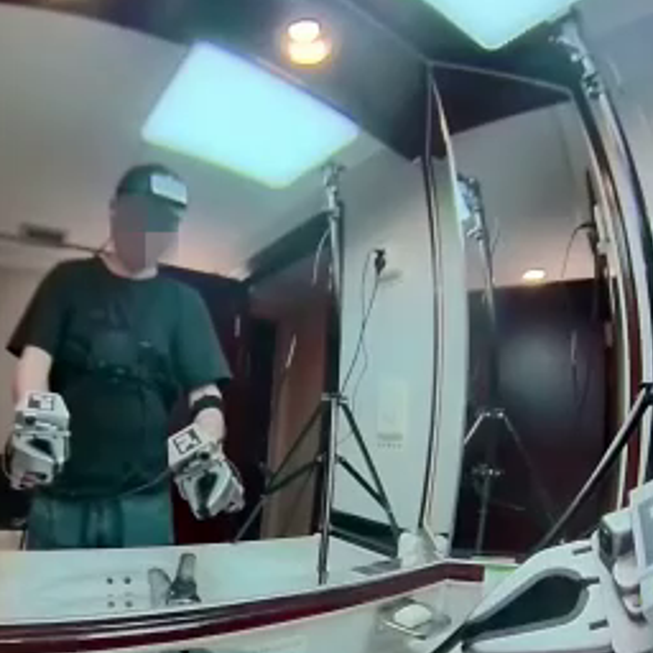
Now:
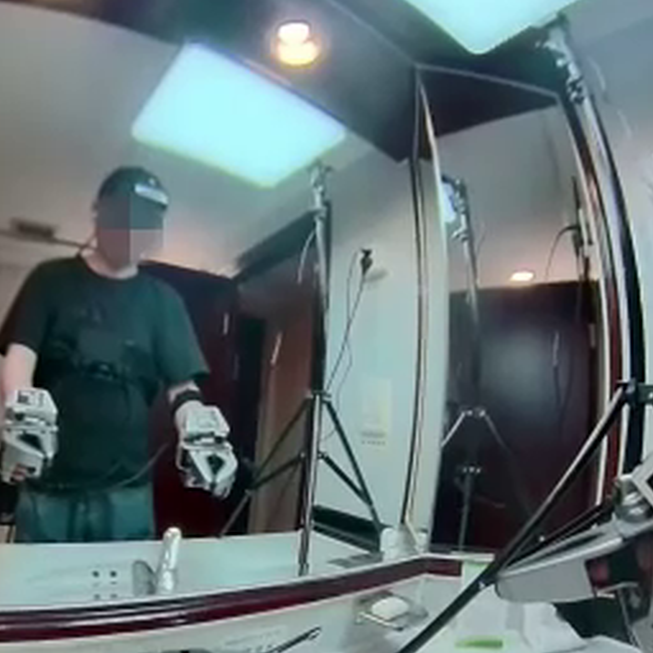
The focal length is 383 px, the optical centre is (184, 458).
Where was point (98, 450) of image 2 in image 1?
[112, 455]
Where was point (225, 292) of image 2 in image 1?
[237, 294]
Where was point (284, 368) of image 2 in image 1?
[298, 371]
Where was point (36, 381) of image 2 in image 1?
[51, 384]
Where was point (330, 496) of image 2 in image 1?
[347, 500]
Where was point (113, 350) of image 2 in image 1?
[129, 353]
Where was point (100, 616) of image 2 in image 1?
[119, 628]
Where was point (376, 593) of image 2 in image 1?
[397, 600]
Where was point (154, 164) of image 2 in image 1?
[168, 164]
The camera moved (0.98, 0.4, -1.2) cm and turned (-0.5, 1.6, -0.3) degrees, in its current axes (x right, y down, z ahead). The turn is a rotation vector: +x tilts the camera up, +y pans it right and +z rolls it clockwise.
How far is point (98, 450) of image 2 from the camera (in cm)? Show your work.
Match in image 1: (112, 455)
Lens distortion: small
With the camera's turn undone = (112, 455) rotated by (0.5, -1.6, 0.3) degrees = (101, 451)
Parallax in x = 101 - 98 = 3 px, too small to triangulate
Depth ≈ 97.6 cm
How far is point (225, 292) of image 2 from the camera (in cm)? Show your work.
Match in image 1: (237, 294)
Lens distortion: too large to triangulate
Depth ≈ 214.8 cm
